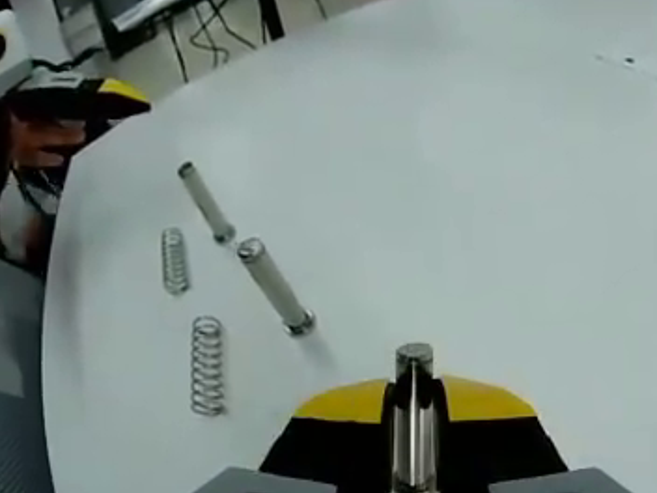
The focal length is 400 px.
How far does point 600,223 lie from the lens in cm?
17.5

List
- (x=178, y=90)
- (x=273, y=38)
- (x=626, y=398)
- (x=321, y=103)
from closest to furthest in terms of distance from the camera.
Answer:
1. (x=626, y=398)
2. (x=321, y=103)
3. (x=178, y=90)
4. (x=273, y=38)

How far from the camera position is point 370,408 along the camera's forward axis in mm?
96

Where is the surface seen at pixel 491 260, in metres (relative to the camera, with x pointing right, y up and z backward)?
(0.080, -0.008, -0.184)

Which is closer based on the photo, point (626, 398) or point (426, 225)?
point (626, 398)

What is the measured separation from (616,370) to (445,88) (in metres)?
0.279

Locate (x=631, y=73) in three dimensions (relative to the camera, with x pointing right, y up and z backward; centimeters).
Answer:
(27.8, 16.0, -26.2)

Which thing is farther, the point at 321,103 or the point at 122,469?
the point at 321,103

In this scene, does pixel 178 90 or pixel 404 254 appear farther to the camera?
pixel 178 90

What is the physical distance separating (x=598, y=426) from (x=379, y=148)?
23.0 centimetres

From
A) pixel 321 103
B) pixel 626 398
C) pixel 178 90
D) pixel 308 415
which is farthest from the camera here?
pixel 178 90

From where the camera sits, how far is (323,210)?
0.252 meters

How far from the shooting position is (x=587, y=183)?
19.6cm

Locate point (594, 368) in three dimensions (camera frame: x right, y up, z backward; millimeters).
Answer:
(105, -53, -129)

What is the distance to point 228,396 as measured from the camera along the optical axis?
178 millimetres

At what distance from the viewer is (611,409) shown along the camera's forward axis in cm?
11.5

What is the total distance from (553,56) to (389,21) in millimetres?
288

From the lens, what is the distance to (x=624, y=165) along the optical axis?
0.194 metres

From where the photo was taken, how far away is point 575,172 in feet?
0.671

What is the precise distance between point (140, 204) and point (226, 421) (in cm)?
24.3

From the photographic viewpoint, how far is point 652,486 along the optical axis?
0.285 ft

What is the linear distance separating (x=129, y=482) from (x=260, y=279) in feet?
0.431

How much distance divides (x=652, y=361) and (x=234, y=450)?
0.184 meters
